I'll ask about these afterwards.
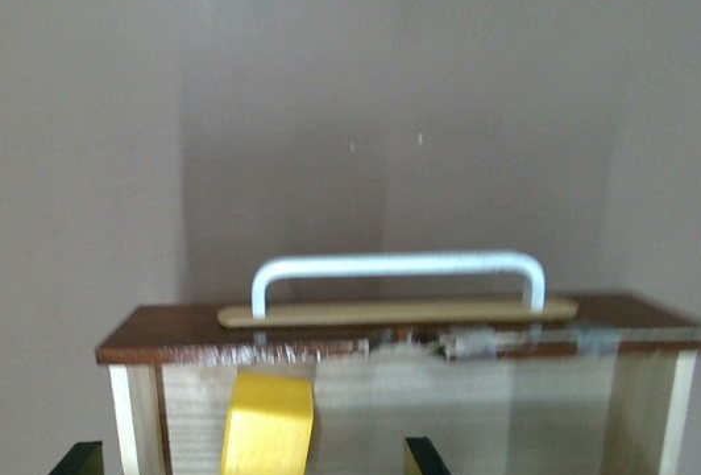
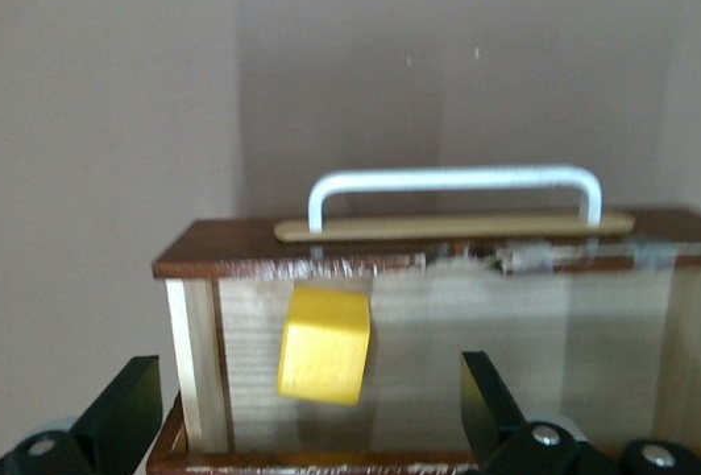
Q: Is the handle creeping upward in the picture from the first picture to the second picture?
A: yes
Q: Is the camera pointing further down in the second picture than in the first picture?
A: yes
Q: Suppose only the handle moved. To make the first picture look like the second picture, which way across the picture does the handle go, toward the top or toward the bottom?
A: toward the top
